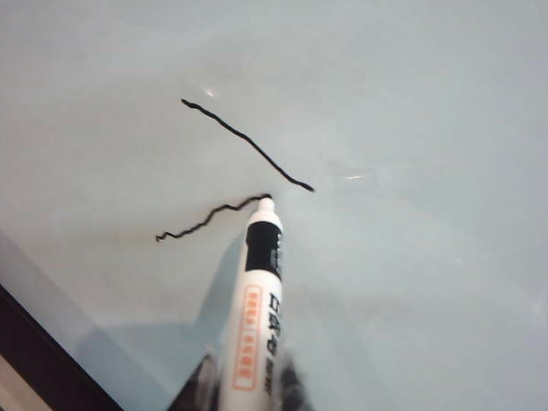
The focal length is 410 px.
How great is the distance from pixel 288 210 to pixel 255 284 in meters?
0.071

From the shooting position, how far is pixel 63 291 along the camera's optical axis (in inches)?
12.85

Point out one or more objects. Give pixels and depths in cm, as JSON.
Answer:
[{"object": "white pen", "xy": [258, 313], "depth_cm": 10.8}]

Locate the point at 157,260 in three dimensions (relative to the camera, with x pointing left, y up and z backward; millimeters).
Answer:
(70, -33, -248)

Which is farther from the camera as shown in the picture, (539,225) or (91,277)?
(91,277)

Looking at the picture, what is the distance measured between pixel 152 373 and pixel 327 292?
17.6cm

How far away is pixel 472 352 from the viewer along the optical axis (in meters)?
0.161

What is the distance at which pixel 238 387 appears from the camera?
84 millimetres

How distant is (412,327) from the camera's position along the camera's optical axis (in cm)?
17.2

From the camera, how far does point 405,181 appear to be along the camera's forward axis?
0.154m

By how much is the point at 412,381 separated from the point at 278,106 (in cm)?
13.4

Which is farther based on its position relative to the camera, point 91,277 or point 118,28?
point 91,277

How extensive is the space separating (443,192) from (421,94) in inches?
1.41

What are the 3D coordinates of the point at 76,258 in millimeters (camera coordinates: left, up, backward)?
(141, -38, -297)

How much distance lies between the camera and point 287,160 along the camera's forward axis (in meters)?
0.176

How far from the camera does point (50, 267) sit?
12.69 inches

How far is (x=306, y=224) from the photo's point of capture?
18.2cm
